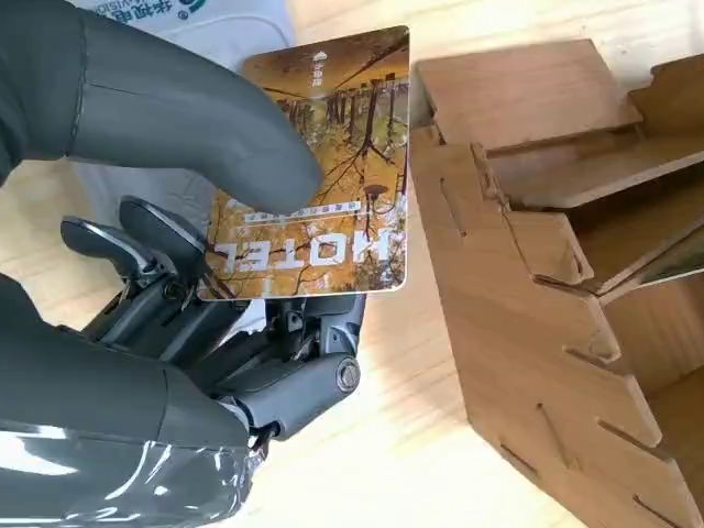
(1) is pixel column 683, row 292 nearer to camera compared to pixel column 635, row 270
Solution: no
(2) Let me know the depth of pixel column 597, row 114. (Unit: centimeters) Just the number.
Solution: 23.0
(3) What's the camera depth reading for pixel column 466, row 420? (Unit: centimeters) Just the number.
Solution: 26.3
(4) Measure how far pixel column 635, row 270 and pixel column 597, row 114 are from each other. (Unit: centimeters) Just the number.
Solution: 9.6
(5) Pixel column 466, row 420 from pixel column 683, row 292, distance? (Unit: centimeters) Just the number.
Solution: 12.2
